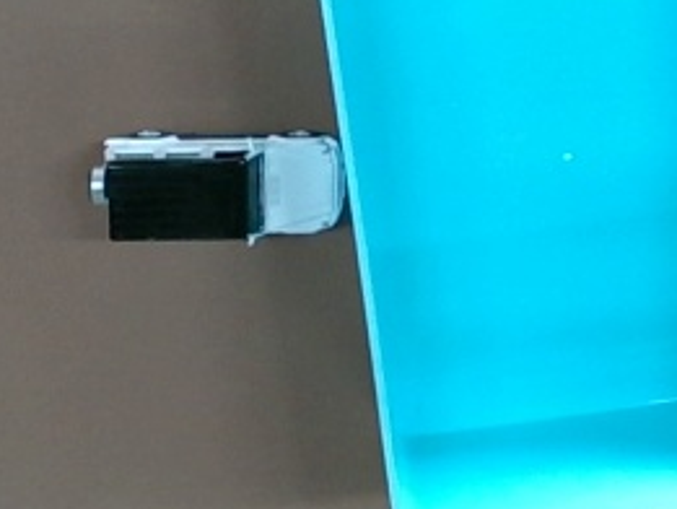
Question: Which of point [263, 149] and point [276, 484] is the camera farther from? Tell me briefly.
Answer: point [276, 484]

Question: Point [177, 232] or point [79, 440], farther from camera? Tell me briefly.
Answer: I'd go with point [79, 440].

Question: What's the distance to point [657, 149] from the camera position in centimetres? Tell me briefly.
Answer: The camera is 56.2 cm from point [657, 149].

Question: i need the depth for point [169, 133]
Use centimetres. Tell me briefly.
Answer: 53.6 cm.

Question: What's the camera depth reading for point [667, 357] in centimetres? Tell me briefly.
Answer: About 59.9 cm from the camera.

Question: Next, the distance between point [667, 357] and point [657, 149]. Use centimetres. Tell me briefly.
Answer: About 12.1 cm apart.

Question: Say how far point [79, 440] is from point [263, 149]. Use centimetres. Tell me briefly.
Answer: The distance is about 21.4 cm.

